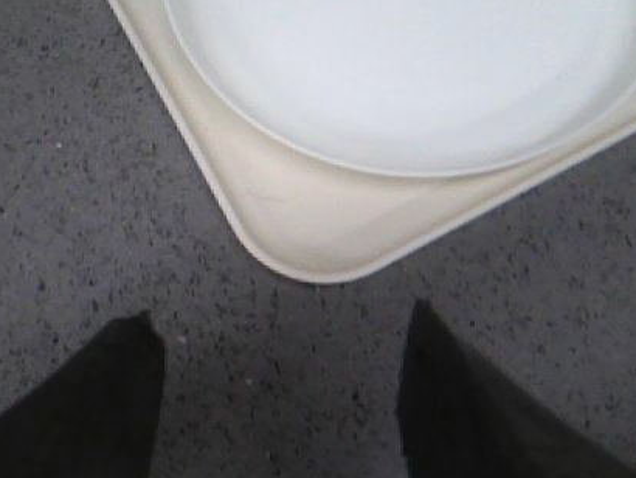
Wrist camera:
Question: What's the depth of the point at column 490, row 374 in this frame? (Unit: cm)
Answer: 10.1 cm

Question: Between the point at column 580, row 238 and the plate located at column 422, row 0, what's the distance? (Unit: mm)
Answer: 105 mm

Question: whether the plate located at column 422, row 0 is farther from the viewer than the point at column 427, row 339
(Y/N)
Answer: Y

